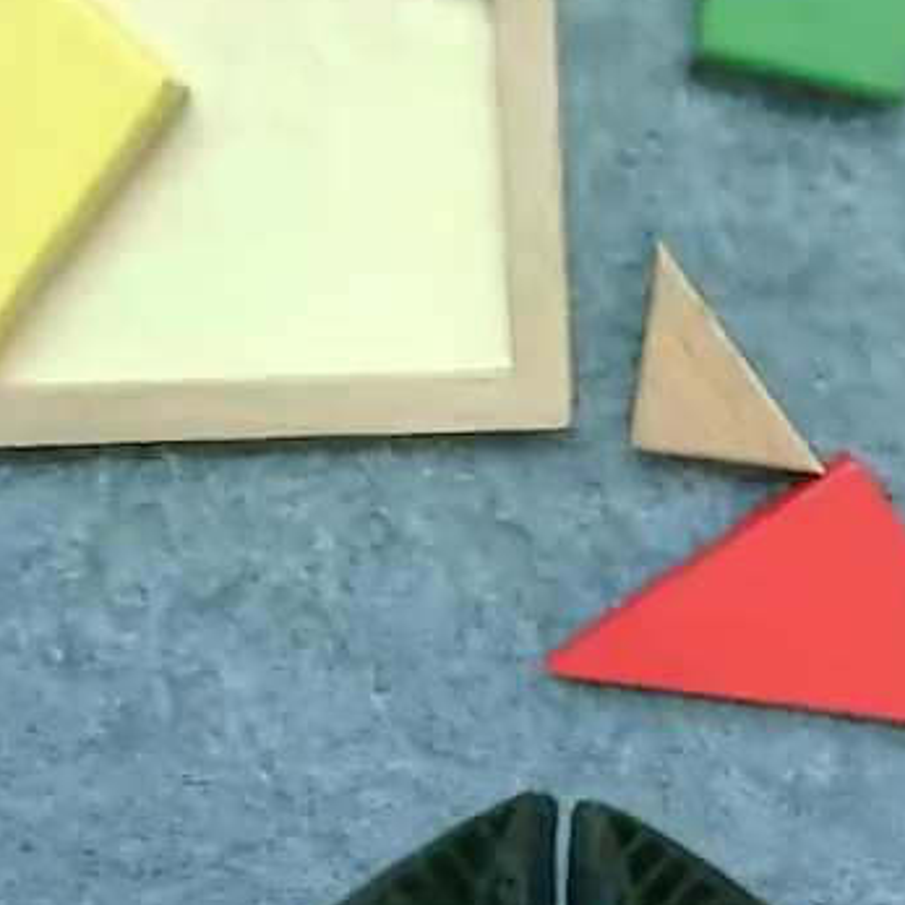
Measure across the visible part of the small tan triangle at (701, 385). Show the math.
Real size ≈ 2.3 cm
Opposite edges: (632, 435), (742, 357)
Size in pixels = √((742 - 632)² + (435 - 357)²) = 135 px
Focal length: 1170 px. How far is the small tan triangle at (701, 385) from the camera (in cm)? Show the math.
Distance from the camera = focal length × real size / size in pixels = 1170 × 2.3 / 135 = 19.9 cm
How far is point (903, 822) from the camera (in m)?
0.238
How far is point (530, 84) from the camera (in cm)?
18.5
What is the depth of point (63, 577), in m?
0.225
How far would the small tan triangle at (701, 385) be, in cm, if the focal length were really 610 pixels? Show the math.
Distance from the camera = focal length × real size / size in pixels = 610 × 2.3 / 135 = 10.4 cm
